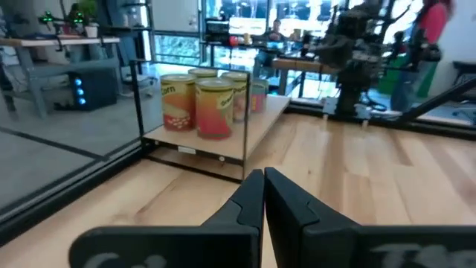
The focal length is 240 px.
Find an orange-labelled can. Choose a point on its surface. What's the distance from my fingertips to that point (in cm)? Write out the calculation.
Where the fingertips would meet: pixel (262, 178), depth ≈ 11.0 cm
Orange-labelled can: pixel (177, 84), depth ≈ 42.8 cm
Ahead = object depth - fingertip depth = 42.8 - 11.0 = 31.8 cm
Right of the fingertips ≈ -12.2 cm
Down from the fingertips ≈ -11.1 cm
Straight-line distance = √(ahead² + right² + down²) = √(31.8² + (-12.2)² + (-11.1)²) = 35.8 cm
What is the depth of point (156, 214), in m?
0.33
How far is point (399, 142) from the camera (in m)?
0.57
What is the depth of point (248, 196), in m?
0.08
